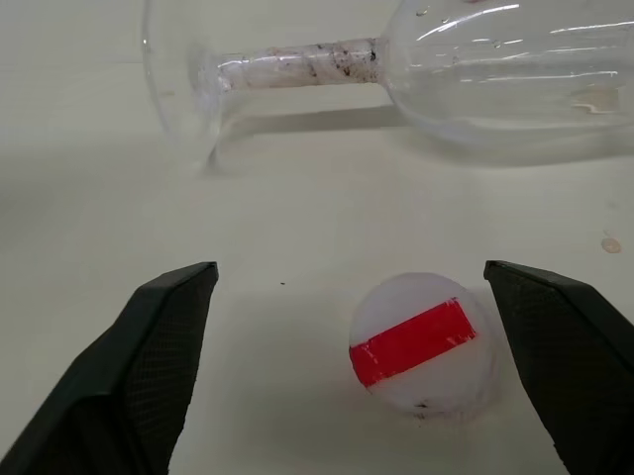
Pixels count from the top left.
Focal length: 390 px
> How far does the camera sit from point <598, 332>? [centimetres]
I'd estimate 6.4 cm.
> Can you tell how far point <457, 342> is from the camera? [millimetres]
Its depth is about 98 mm.
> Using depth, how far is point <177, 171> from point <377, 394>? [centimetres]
Around 13.2 cm.
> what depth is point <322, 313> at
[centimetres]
About 11.6 cm from the camera.
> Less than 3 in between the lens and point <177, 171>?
no
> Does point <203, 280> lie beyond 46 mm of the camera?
yes
